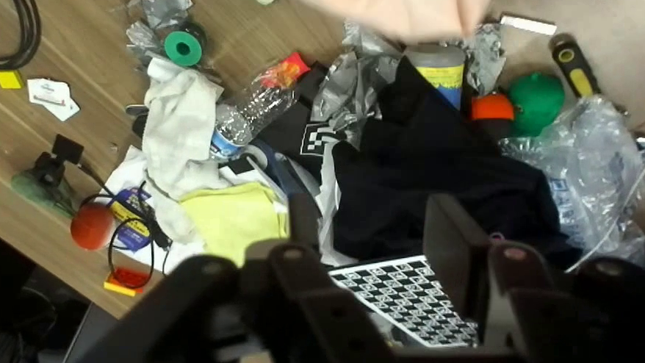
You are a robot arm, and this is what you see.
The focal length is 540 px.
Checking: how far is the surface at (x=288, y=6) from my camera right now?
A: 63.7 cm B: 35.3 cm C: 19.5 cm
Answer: A
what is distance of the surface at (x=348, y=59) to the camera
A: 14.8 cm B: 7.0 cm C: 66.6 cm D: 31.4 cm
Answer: C
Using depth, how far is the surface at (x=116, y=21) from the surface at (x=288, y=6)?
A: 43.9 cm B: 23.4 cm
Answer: B
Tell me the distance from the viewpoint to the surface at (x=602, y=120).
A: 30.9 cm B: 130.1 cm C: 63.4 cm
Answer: C
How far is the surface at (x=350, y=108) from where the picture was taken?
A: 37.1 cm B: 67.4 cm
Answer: B
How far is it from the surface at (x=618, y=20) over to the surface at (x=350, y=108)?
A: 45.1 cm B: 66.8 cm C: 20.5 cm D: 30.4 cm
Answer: D
